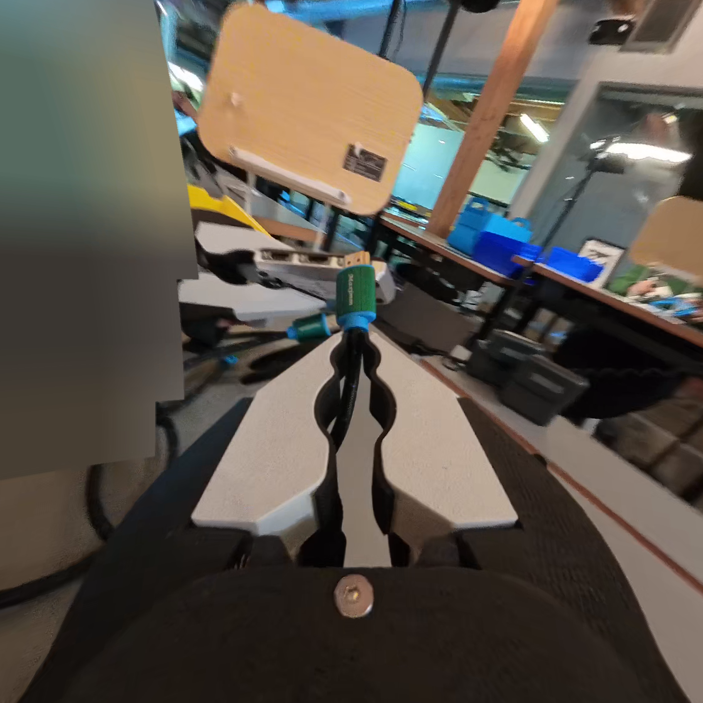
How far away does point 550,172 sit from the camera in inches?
138.03

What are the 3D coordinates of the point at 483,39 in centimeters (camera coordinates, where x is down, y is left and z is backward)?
(-343.9, -148.0, -381.8)

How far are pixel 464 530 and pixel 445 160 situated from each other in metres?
5.21

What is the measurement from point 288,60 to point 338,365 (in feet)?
2.16

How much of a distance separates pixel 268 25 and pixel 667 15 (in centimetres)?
410.7

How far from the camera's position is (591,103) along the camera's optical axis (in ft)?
10.68

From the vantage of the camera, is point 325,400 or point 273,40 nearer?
point 325,400

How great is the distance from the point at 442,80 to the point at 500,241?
3779 mm

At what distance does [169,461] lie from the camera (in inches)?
8.65

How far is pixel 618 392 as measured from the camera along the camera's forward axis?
152.2 centimetres

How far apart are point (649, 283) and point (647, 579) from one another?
150.3cm

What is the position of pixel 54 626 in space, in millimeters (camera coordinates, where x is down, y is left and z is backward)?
(115, 123, -137)

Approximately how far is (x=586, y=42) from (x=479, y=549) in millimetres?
4761

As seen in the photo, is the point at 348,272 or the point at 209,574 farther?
the point at 348,272

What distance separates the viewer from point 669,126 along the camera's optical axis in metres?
2.86

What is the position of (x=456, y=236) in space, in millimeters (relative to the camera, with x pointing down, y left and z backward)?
(-736, -693, -2195)

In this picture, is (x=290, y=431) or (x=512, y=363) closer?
(x=290, y=431)

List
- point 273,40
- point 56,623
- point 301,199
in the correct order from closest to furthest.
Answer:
1. point 56,623
2. point 273,40
3. point 301,199

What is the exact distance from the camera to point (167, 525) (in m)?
0.06

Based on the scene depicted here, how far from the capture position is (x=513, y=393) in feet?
1.53

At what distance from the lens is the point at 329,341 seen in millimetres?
124

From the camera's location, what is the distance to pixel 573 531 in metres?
0.06

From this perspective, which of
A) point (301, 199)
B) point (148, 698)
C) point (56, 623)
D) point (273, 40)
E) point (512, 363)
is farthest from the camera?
point (301, 199)
